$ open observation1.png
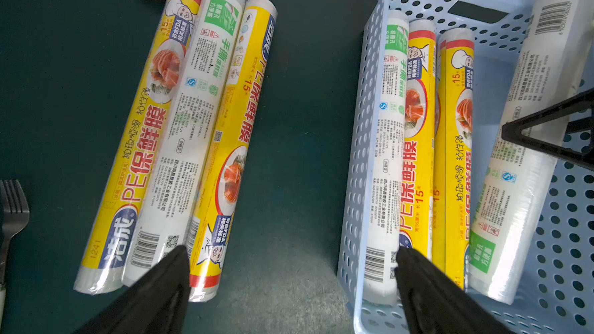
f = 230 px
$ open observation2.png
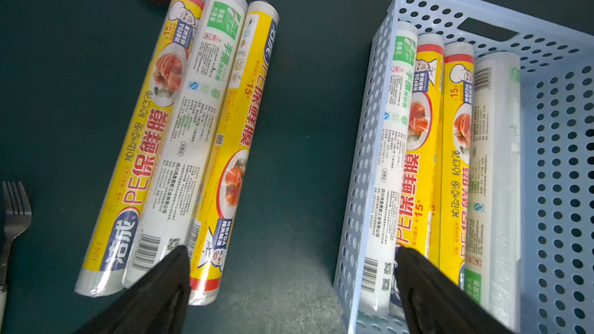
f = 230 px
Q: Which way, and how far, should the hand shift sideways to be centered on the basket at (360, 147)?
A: right 72mm
